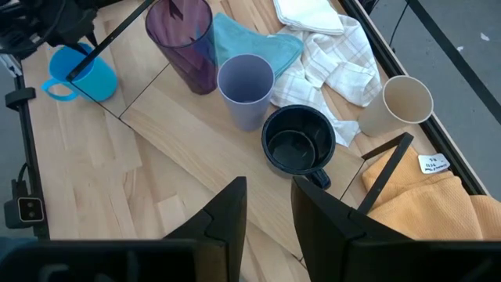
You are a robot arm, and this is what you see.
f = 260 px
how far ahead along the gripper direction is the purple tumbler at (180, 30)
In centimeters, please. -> 33.2
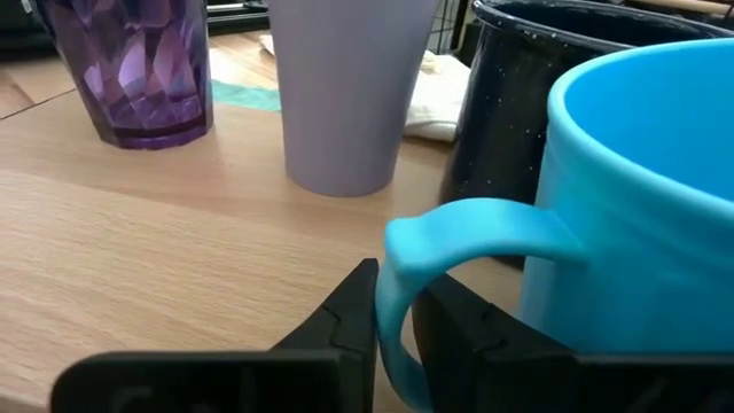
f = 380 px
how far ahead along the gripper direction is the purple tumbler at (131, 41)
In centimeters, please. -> 8.8
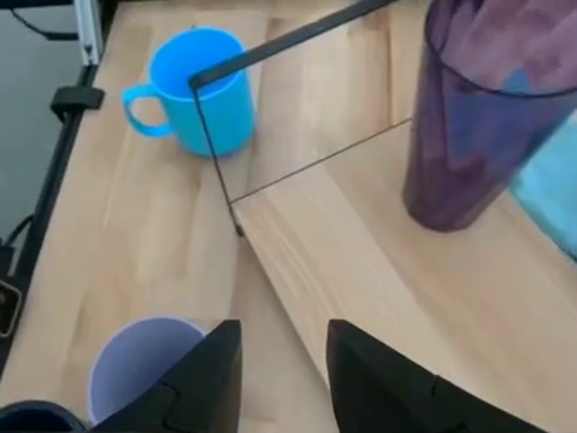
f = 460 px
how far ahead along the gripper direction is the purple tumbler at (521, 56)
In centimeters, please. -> 19.7
